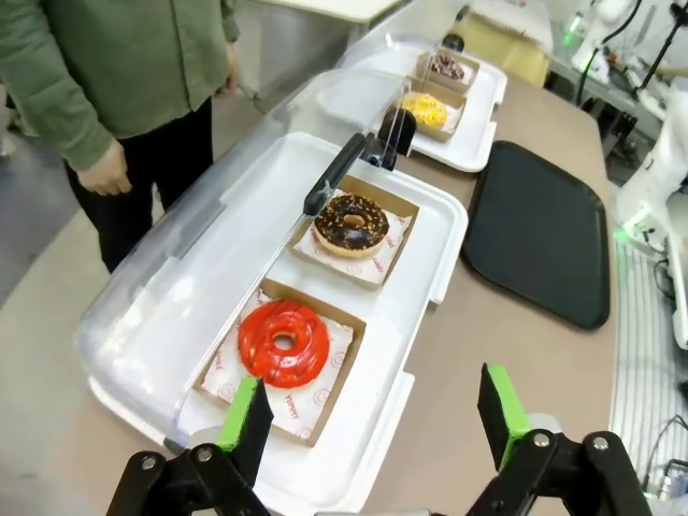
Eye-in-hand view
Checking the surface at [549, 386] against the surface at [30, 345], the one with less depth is the surface at [549, 386].
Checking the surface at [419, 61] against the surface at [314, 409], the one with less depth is the surface at [314, 409].
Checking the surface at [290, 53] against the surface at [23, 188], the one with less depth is the surface at [23, 188].
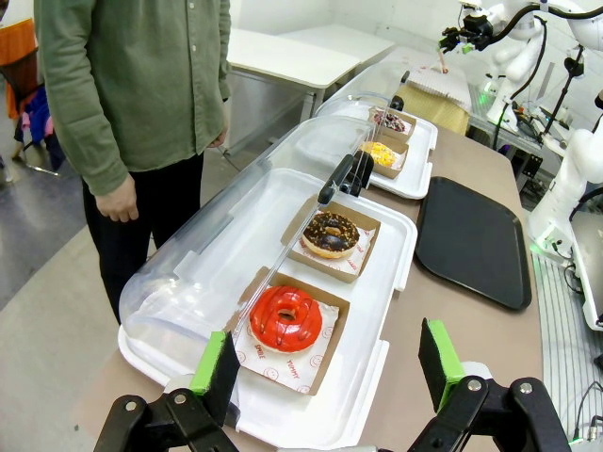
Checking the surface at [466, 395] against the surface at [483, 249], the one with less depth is the surface at [466, 395].
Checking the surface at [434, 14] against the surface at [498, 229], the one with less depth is the surface at [498, 229].
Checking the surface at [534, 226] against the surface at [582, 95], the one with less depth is the surface at [534, 226].
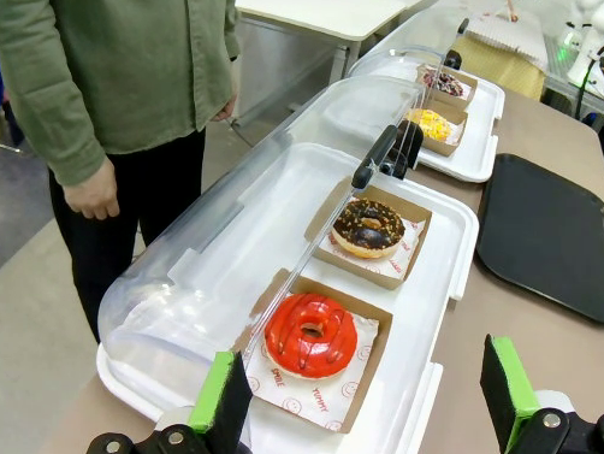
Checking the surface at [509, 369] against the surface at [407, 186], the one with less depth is the surface at [509, 369].
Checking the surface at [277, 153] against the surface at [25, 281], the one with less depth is the surface at [277, 153].
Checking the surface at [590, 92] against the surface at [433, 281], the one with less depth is the surface at [433, 281].
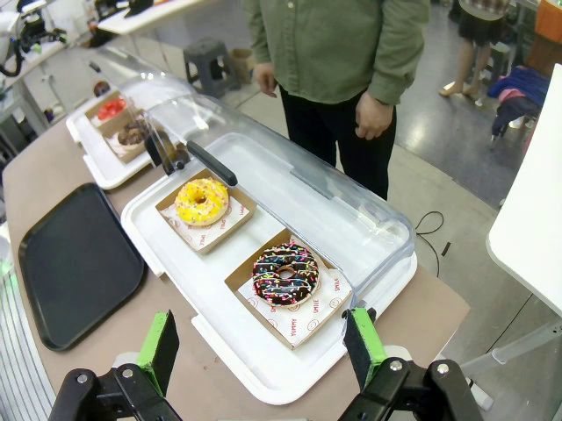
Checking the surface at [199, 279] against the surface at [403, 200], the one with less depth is the surface at [199, 279].
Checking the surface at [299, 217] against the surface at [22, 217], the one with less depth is the surface at [299, 217].
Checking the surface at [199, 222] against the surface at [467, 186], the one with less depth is the surface at [199, 222].
